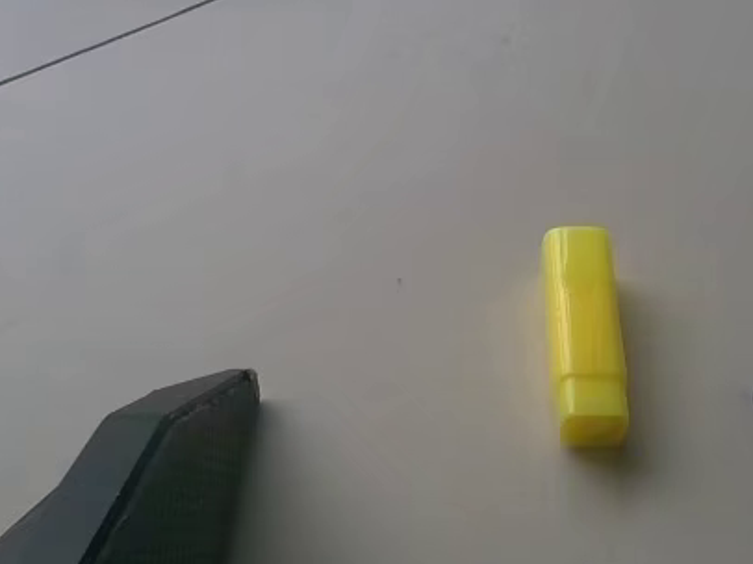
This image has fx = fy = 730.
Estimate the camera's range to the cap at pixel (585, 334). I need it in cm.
9.5 centimetres

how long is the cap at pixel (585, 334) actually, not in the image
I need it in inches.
1.2 inches

